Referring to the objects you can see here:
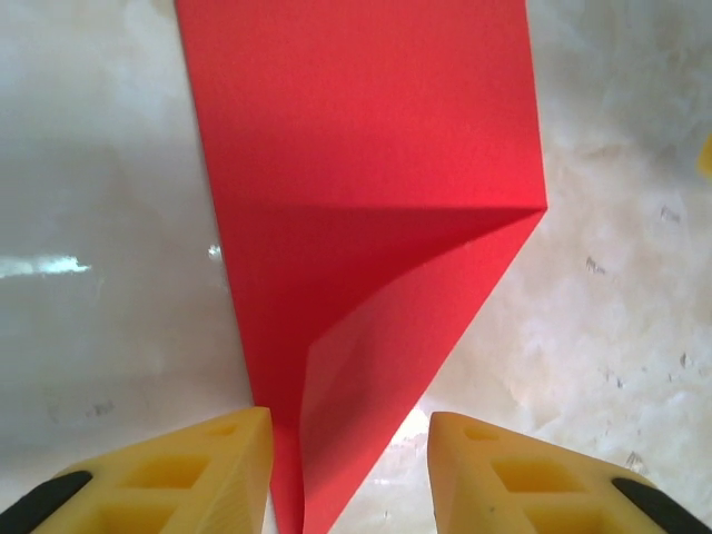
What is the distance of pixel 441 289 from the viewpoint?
0.147 meters

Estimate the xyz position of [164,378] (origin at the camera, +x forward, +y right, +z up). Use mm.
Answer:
(115, -49, -29)

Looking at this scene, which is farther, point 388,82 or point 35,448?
point 388,82

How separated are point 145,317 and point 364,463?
80mm

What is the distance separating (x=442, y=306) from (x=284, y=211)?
6.2 cm

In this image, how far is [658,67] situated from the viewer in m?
0.187

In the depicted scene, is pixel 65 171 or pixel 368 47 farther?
pixel 368 47

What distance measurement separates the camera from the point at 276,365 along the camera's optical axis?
0.409ft

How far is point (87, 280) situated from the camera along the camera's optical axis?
10.6cm

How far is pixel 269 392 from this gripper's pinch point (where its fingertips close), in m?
0.038

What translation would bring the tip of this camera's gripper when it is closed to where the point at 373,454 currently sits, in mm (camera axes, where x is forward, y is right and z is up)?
(47, 7, -25)

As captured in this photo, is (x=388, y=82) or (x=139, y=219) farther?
(x=388, y=82)

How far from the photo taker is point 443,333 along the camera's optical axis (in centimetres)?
14.9

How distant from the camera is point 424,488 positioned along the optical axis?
0.492ft

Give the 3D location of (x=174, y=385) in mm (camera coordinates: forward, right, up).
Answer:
(116, -47, -31)

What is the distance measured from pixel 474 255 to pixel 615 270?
0.076m

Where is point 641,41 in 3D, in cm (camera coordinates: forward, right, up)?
(18.2, 12.3, 9.6)

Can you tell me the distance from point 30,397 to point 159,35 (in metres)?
0.094

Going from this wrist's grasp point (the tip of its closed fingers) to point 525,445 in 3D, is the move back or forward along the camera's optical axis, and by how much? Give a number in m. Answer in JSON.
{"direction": "back", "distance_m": 0.020}

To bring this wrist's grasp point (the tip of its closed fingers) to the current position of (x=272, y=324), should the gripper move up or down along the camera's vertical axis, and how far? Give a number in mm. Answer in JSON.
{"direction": "up", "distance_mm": 19}

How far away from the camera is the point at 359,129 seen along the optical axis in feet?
0.433

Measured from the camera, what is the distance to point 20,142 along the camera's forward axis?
0.099m

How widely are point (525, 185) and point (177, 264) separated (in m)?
0.123

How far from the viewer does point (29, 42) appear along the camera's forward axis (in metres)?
0.099

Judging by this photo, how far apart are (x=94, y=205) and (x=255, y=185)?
1.57 inches
